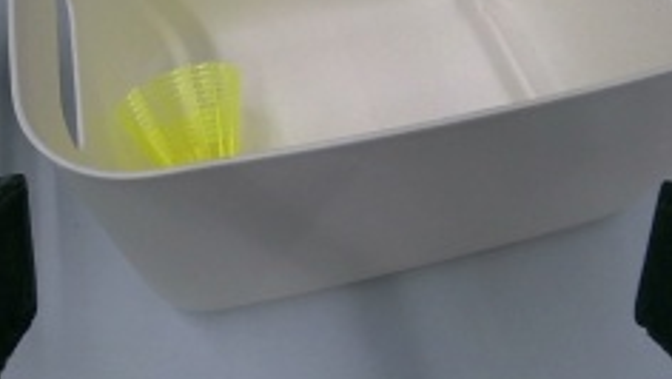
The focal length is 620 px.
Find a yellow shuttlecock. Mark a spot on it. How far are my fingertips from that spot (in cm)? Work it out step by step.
Where the fingertips would meet: pixel (321, 184), depth: about 11.2 cm
Yellow shuttlecock: pixel (177, 112), depth: about 28.3 cm
Ahead = object depth - fingertip depth = 28.3 - 11.2 = 17.1 cm
Right of the fingertips: about -5.2 cm
Down from the fingertips: about -2.3 cm
Distance = sqrt(ahead^2 + right^2 + down^2) = sqrt(17.1^2 + (-5.2)^2 + (-2.3)^2) = 18.0 cm
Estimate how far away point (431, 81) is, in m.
0.35
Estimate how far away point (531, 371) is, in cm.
27.0
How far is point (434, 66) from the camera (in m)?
0.35
